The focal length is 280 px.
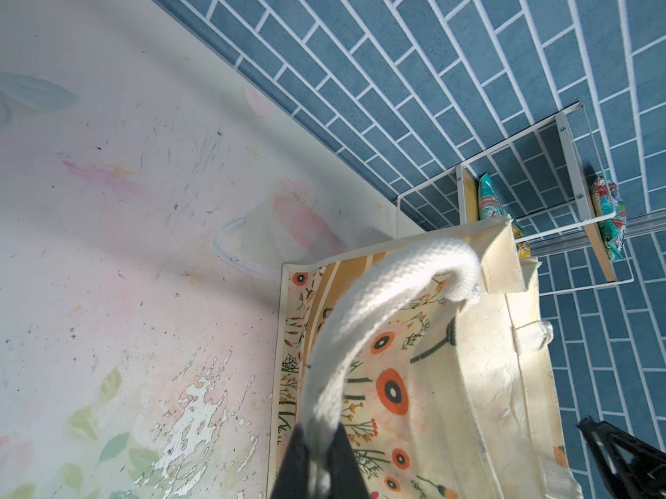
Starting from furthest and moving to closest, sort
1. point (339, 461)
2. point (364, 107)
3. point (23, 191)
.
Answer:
point (364, 107)
point (23, 191)
point (339, 461)

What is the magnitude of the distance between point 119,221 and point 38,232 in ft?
0.216

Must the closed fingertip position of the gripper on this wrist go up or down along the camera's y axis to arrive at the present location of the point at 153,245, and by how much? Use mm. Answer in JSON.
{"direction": "up", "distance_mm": 62}

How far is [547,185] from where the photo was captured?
26.83 inches

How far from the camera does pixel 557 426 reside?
0.341 m

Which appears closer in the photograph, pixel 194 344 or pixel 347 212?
pixel 194 344

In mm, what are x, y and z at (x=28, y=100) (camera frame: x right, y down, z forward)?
(-307, -141, 278)

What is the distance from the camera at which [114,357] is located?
0.269 m

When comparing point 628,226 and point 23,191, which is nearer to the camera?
point 23,191

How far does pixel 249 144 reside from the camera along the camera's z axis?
0.462 m

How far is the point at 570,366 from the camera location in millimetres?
734

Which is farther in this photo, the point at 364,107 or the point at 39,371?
the point at 364,107

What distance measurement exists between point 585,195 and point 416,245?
513 mm

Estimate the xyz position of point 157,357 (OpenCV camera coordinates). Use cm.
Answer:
(-19.6, 11.3, 29.5)

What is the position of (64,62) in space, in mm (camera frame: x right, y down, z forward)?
(-297, -193, 309)

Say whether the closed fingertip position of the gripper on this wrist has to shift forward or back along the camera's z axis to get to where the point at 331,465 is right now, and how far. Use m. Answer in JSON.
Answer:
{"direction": "back", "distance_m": 0.018}

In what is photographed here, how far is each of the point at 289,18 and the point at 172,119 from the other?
222mm

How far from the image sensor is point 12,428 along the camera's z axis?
20.9 centimetres

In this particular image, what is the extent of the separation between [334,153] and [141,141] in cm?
40.4

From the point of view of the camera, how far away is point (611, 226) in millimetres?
560

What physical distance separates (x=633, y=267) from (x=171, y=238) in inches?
39.79

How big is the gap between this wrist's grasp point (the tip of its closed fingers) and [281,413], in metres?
0.335

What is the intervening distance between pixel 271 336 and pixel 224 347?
0.071 m

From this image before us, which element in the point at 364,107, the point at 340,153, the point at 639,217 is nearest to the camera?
the point at 364,107

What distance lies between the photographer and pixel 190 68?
1.376 ft

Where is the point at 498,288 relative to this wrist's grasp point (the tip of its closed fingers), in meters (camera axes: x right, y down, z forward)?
(0.158, -0.022, 0.176)

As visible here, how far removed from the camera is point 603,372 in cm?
68.9
